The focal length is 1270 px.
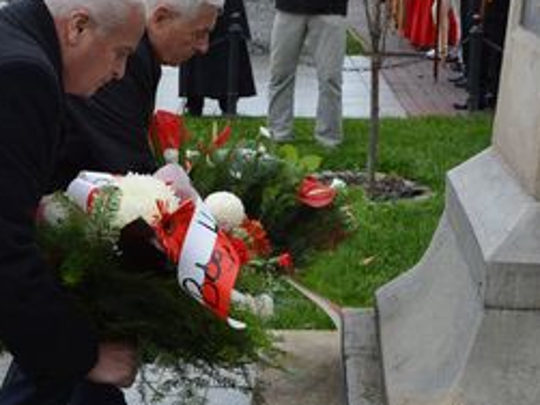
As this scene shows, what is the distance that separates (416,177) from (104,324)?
6375 millimetres

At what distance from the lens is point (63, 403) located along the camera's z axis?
4279 millimetres

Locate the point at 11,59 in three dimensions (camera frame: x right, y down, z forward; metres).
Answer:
(-0.52, -0.29, 2.55)

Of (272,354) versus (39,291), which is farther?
(272,354)

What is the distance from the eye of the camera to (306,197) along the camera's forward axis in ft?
13.1

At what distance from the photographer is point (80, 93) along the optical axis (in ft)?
9.63

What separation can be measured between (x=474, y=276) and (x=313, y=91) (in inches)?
444

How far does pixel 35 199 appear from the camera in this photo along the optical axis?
8.70 feet

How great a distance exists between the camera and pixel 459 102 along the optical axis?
1371 centimetres

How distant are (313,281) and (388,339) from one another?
2.62m

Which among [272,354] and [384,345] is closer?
[272,354]

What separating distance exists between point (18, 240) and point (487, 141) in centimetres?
808

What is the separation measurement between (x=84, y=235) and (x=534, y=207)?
1.17 metres

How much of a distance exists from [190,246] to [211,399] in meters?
2.40

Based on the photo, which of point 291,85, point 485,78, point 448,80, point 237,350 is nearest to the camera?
point 237,350

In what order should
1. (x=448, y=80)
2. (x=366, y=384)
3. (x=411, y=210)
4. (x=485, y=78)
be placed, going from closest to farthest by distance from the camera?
(x=366, y=384) → (x=411, y=210) → (x=485, y=78) → (x=448, y=80)

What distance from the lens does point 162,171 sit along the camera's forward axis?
142 inches

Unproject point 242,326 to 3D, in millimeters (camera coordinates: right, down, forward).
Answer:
(-65, 287, 2952)

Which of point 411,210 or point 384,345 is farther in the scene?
point 411,210

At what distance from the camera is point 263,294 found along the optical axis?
329cm

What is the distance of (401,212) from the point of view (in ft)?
25.8

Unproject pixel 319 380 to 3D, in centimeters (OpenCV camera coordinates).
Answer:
(17, 63, 452)

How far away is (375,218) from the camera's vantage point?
7.65 metres
